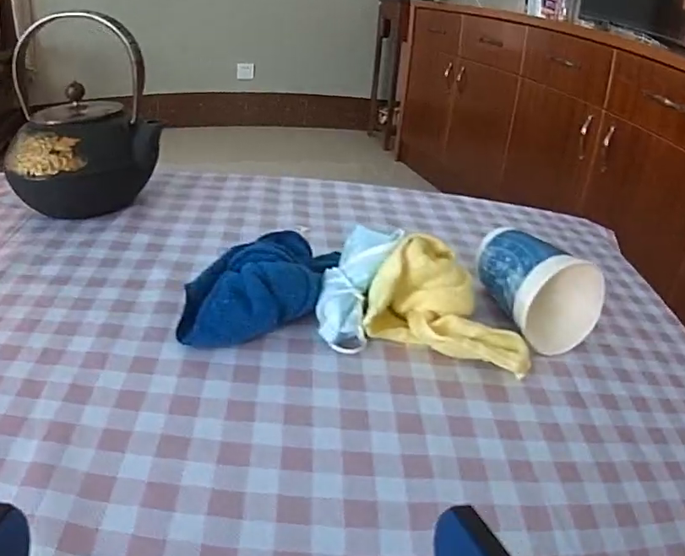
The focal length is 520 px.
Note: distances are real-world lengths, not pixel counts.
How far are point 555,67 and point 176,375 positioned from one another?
4.875 ft

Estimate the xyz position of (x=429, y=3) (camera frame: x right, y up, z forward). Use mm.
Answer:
(415, 1146, 1931)

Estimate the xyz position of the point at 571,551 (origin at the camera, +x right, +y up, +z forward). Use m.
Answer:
(0.114, -0.118, 0.200)

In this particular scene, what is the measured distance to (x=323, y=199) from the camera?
1.721 ft

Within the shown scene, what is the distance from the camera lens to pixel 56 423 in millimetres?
219

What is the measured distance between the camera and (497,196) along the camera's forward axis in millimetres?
1714

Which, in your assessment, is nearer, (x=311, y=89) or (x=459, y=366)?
(x=459, y=366)

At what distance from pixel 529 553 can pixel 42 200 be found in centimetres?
44.1

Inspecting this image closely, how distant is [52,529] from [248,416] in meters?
0.11

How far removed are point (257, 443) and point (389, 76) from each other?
255.8 cm

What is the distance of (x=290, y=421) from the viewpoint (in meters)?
0.25

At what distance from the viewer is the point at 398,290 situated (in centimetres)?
30.5

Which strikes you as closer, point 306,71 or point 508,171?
point 508,171

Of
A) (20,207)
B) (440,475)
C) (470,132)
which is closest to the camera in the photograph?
(440,475)

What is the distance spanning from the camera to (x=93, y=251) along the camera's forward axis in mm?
379

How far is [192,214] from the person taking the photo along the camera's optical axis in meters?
0.46

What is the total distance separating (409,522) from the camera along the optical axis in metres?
0.20

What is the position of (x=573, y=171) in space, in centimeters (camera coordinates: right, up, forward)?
(66.5, 31.7, 135.0)

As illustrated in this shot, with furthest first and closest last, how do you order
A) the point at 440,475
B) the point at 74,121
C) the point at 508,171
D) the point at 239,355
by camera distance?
the point at 508,171 → the point at 74,121 → the point at 239,355 → the point at 440,475

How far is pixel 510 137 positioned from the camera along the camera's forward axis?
1610 mm

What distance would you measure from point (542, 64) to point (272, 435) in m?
1.53

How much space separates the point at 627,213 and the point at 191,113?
2079 millimetres

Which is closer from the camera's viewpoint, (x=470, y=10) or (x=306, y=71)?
(x=470, y=10)
